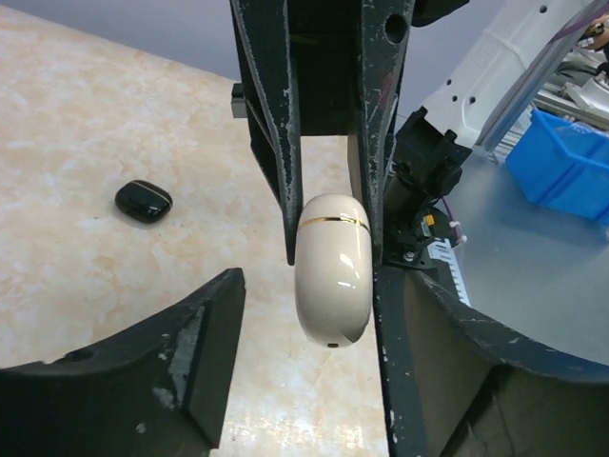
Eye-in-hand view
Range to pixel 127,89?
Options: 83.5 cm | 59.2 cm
59.2 cm
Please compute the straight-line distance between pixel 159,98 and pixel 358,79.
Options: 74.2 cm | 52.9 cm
52.9 cm
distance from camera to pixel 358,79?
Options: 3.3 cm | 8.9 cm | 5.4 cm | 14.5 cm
14.5 cm
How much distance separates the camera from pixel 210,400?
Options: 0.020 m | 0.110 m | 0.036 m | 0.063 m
0.110 m
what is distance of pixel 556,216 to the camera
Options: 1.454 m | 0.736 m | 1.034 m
0.736 m
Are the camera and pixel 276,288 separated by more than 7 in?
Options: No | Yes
Yes
